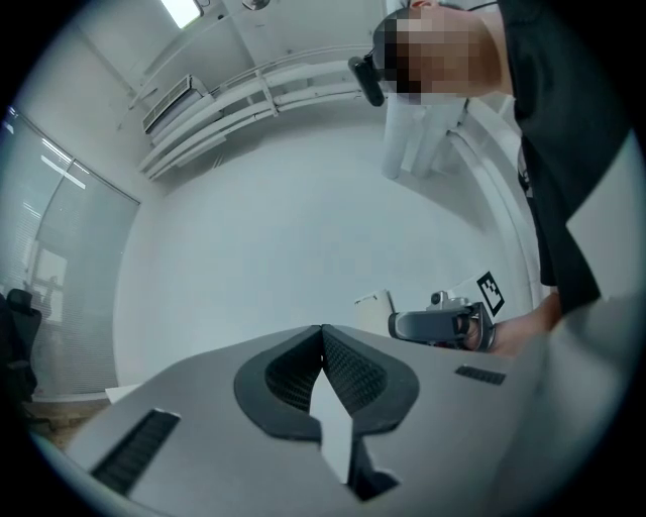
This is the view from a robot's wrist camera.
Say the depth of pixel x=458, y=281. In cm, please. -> 61.0
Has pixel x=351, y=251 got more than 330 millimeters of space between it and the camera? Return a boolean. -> true
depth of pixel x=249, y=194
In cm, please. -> 103.0
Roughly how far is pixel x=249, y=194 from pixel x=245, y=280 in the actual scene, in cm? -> 64.2
